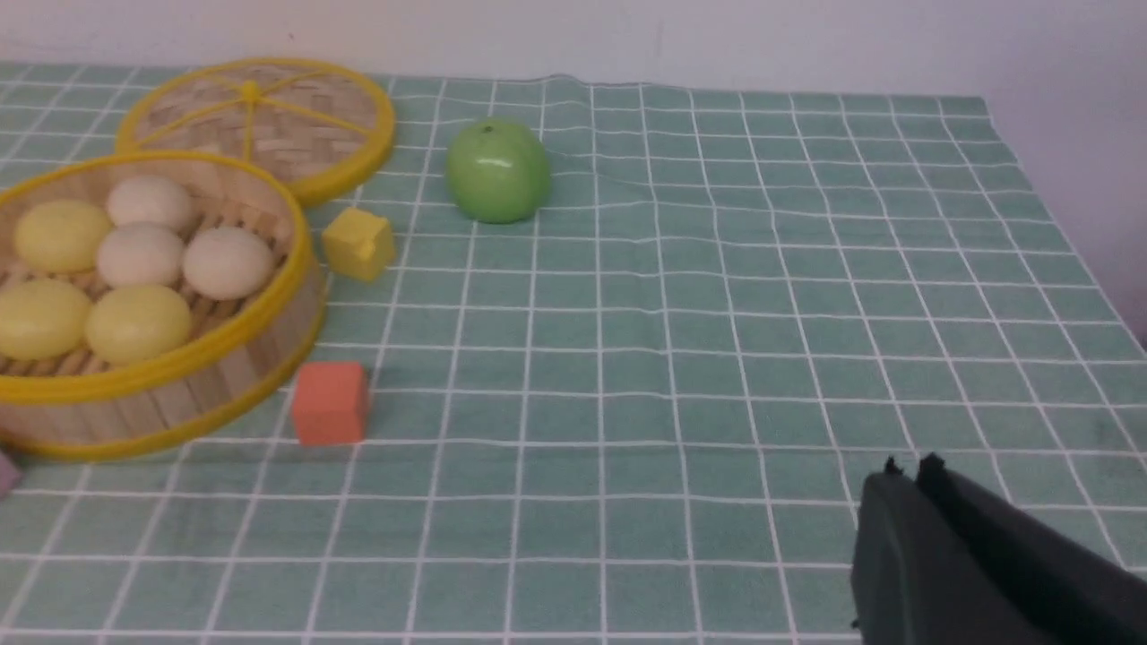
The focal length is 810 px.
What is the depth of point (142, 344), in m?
0.470
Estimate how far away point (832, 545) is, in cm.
43.9
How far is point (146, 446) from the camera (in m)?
0.473
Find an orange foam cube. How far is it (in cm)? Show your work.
Position in the image: (332, 401)
Edge pixels: (330, 362), (330, 444)
Size in the image = 444 - 362 = 82 px
Real size ~ 4.8 cm
Distance = focal length * real size / size in the image = 810 * 4.8 / 82 = 47.4 cm
